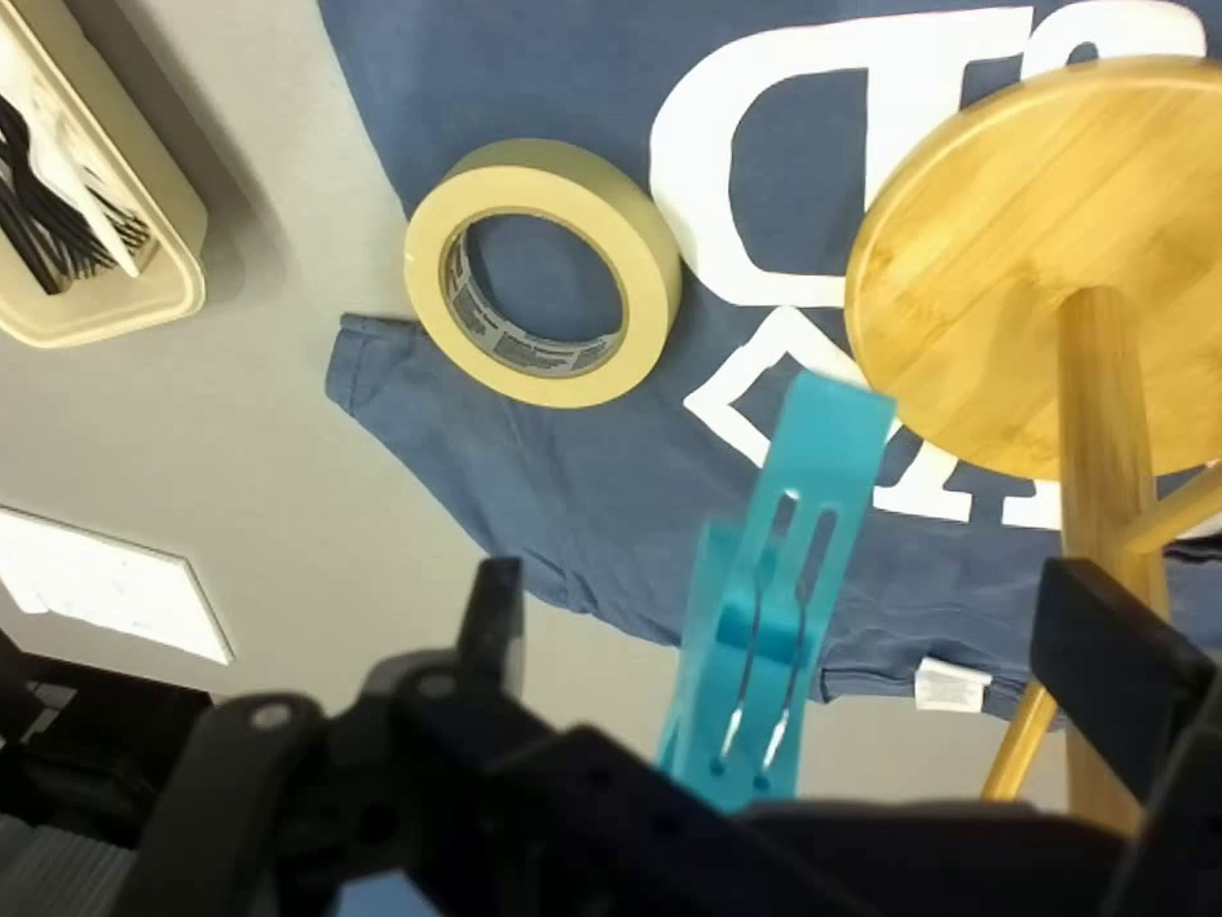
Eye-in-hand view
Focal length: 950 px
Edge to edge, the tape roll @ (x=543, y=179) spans 4.4 inches.
